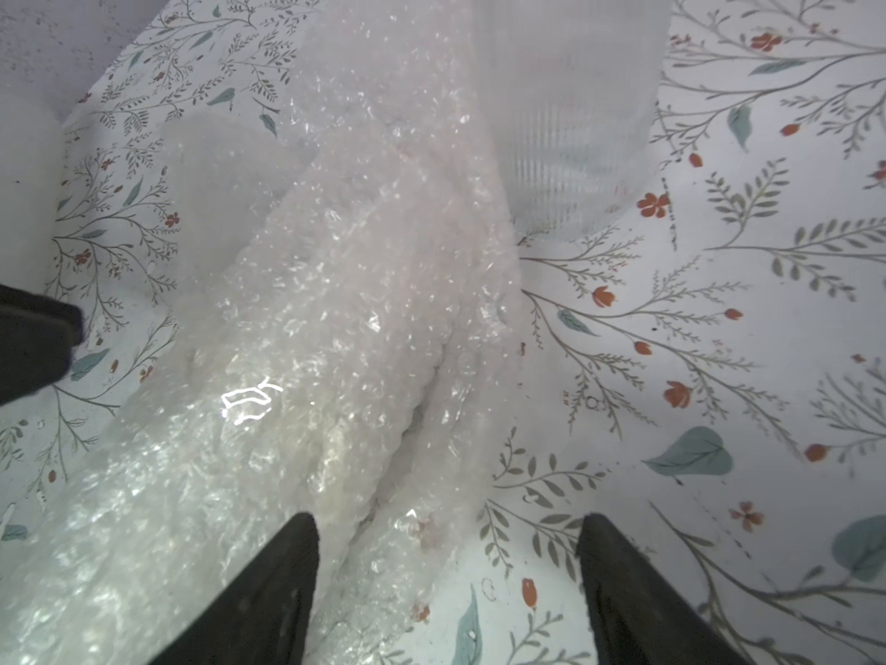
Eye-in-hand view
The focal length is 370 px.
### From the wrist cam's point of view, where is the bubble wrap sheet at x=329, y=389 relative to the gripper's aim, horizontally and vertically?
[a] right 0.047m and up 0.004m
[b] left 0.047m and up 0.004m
[b] left 0.047m and up 0.004m

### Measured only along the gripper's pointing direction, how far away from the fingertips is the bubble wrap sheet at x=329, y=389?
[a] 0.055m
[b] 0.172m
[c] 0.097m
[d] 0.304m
[a] 0.055m

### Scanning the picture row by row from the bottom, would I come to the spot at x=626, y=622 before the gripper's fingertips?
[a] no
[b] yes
[b] yes

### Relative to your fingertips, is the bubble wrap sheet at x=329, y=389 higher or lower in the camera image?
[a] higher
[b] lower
[a] higher

